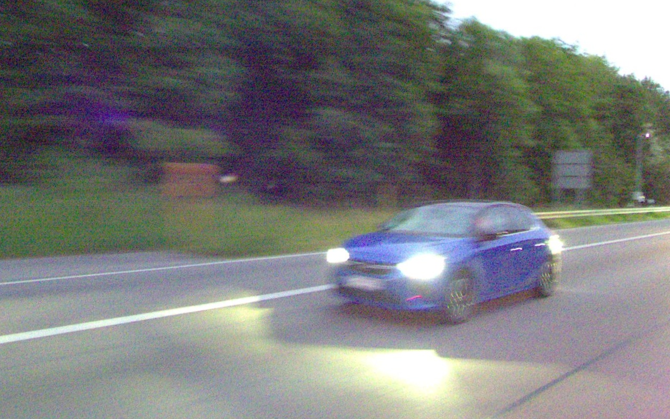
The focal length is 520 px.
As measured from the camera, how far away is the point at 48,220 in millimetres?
12602

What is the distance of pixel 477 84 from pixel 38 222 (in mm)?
32540

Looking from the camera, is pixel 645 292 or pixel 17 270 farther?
pixel 17 270

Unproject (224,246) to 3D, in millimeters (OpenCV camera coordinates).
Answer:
(-2751, 885, 12748)

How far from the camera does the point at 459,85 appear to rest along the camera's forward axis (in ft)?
125

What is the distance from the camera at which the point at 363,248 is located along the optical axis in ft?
23.0

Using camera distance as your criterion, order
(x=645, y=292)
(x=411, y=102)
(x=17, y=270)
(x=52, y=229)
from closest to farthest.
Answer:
(x=645, y=292) < (x=17, y=270) < (x=52, y=229) < (x=411, y=102)

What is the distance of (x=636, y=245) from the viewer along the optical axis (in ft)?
55.8

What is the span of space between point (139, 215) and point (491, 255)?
10892mm

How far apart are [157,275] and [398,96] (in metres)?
24.1

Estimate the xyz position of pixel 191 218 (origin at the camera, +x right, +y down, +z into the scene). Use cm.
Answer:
(-441, 28, 1572)

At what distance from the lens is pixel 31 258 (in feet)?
36.1

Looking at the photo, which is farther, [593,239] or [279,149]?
[279,149]

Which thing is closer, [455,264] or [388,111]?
[455,264]

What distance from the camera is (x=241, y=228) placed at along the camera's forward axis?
45.8ft

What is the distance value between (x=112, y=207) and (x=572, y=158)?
29155 mm

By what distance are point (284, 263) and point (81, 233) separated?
5.48 m

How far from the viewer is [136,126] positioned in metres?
20.1

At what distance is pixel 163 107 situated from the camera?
22.2 metres

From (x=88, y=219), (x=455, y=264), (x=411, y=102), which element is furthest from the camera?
(x=411, y=102)

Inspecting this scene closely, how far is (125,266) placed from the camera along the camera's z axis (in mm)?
10409

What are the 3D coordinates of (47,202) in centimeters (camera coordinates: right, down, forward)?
(-739, -16, 1275)

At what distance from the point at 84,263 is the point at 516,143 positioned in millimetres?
35480
